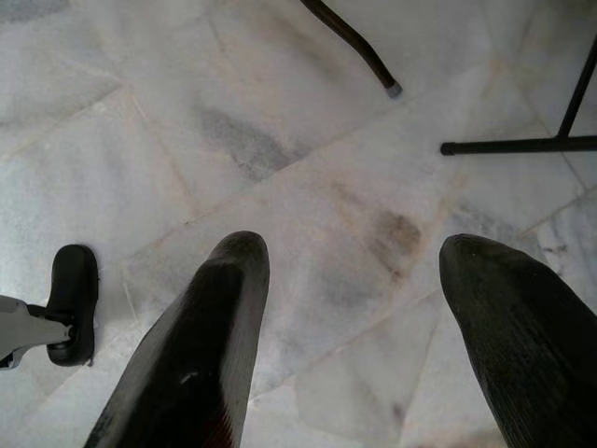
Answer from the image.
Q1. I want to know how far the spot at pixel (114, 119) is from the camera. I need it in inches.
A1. It's 26.4 inches away.

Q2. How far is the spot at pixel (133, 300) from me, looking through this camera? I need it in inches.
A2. It's roughly 25.2 inches from the lens.

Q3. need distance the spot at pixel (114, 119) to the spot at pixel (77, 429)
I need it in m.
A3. Best guess: 0.534 metres.

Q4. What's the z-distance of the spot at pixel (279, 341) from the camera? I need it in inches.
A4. About 25.7 inches.

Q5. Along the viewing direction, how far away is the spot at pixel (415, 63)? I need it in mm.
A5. It's roughly 719 millimetres from the lens.

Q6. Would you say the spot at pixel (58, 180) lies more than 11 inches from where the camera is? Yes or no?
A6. yes

